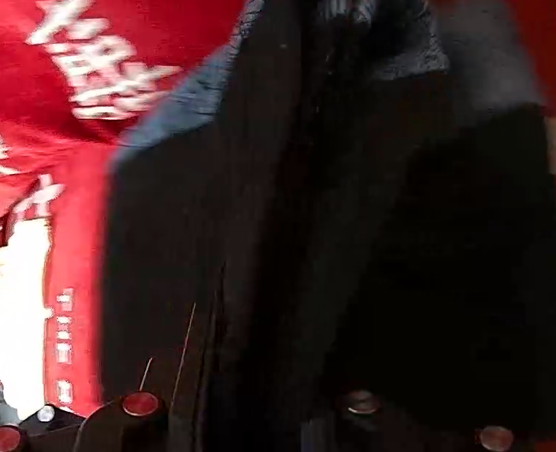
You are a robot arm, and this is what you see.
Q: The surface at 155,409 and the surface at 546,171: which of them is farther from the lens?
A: the surface at 546,171
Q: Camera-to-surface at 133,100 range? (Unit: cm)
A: 34.5 centimeters
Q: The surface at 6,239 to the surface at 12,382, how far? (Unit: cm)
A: 31.5 centimeters
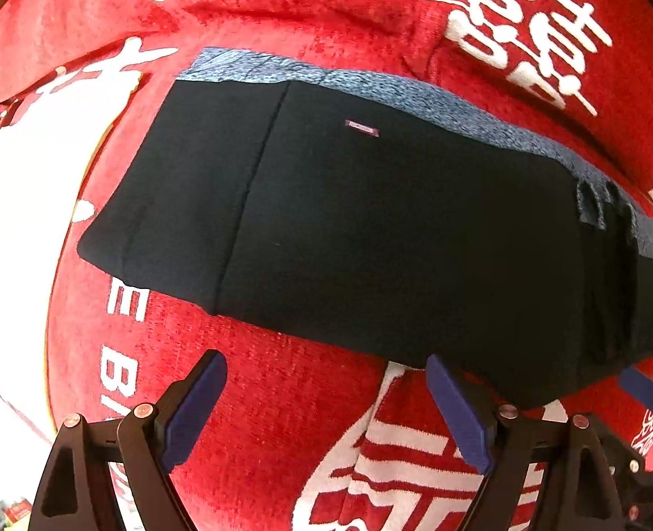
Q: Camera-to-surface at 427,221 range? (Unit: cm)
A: 16.2 centimeters
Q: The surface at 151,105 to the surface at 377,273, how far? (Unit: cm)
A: 23.0 centimeters
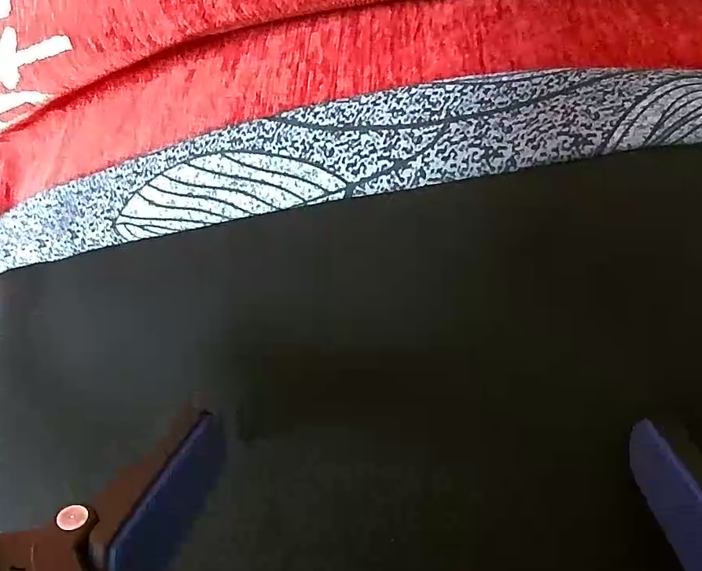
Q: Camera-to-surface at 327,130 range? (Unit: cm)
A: 14.5 centimeters
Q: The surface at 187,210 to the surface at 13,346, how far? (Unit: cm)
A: 10.3 centimeters
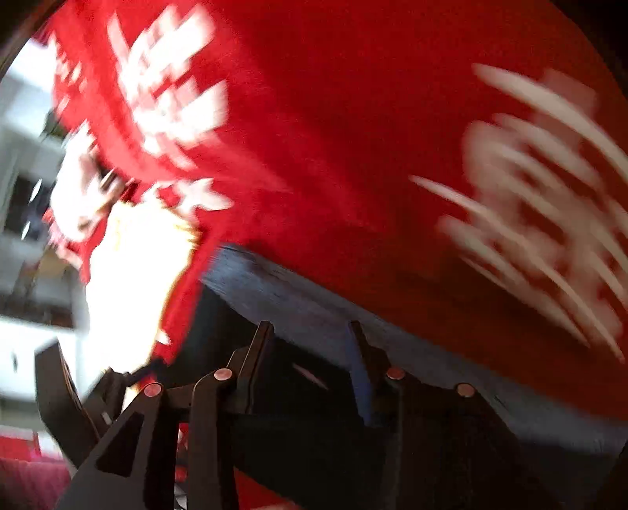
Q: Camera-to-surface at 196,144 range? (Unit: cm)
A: 20.9 centimeters
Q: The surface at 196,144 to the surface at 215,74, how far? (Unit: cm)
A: 10.4 centimeters
